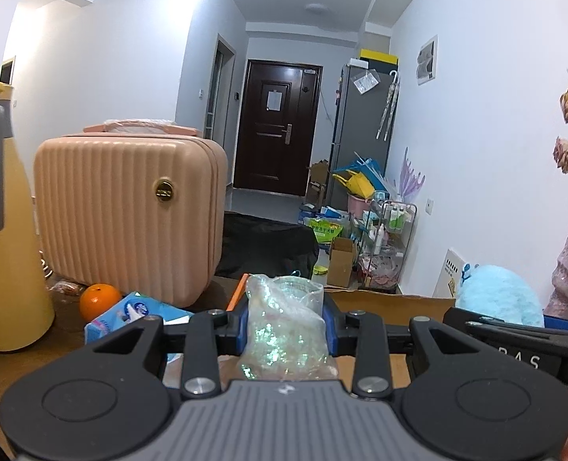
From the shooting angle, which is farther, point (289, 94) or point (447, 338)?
point (289, 94)

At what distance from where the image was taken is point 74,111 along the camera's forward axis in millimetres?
2345

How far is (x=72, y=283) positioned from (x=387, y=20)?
3726mm

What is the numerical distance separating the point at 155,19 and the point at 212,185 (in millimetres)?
2775

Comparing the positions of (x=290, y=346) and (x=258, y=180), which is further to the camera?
(x=258, y=180)

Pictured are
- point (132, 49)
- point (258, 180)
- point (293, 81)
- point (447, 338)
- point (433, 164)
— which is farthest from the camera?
point (258, 180)

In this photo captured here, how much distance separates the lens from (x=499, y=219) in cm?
94.6

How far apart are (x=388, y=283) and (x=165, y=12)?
3.037 m

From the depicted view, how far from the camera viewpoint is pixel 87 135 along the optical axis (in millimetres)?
341

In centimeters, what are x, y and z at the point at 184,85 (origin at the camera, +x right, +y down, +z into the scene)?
(-91.5, -132.4, 237.1)

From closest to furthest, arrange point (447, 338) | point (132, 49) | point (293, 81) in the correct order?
1. point (447, 338)
2. point (132, 49)
3. point (293, 81)

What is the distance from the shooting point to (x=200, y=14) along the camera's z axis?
2208 mm

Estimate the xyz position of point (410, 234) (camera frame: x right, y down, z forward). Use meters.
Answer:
(0.872, 0.026, 1.913)

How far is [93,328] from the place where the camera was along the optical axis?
0.257 m

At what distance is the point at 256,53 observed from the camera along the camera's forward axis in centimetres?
400.7

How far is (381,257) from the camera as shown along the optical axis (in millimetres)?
2004

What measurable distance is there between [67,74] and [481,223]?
3.782 meters

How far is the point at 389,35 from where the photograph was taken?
2.835 metres

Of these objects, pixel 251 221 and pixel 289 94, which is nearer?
pixel 251 221

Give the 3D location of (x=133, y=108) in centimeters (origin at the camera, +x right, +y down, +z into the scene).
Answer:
(-140.6, -113.3, 232.7)

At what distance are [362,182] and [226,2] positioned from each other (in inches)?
106.21

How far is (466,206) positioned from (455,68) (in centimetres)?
85.3

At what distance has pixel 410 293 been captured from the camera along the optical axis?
1759 millimetres
